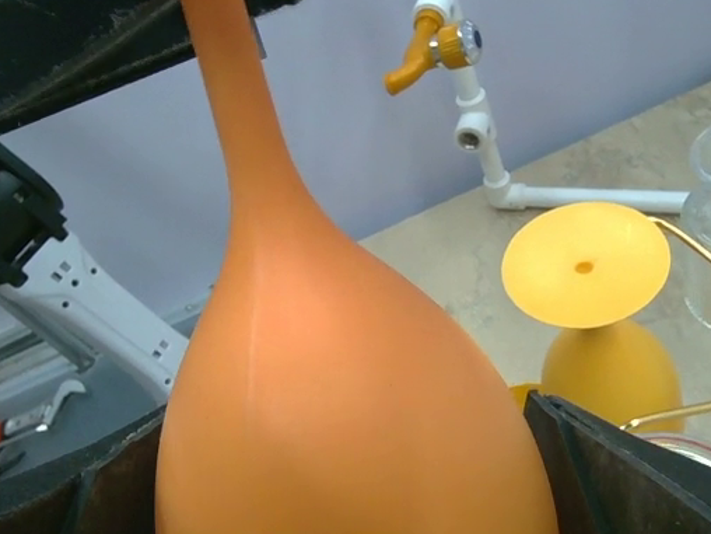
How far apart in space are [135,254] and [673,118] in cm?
73.4

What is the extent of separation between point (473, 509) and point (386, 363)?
0.024m

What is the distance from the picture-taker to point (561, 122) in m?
0.826

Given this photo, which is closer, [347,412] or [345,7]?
[347,412]

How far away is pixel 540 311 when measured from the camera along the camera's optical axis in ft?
0.901

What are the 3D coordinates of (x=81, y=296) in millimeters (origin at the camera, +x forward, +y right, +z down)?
(484, -215, 23)

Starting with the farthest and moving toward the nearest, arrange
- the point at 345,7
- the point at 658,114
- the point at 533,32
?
the point at 658,114 → the point at 533,32 → the point at 345,7

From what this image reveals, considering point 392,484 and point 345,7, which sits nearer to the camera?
point 392,484

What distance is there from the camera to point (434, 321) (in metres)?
0.096

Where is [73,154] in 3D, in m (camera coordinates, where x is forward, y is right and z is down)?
(0.711, -0.325, -0.129)

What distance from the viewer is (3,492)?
0.079m

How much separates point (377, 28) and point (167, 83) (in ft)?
0.796

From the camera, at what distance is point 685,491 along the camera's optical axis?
0.239 ft

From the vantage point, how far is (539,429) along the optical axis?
122mm

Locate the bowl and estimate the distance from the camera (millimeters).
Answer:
(346,402), 81 millimeters

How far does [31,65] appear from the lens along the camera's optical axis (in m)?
0.108

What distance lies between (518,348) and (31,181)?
0.482 m

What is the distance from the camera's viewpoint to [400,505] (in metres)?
0.080
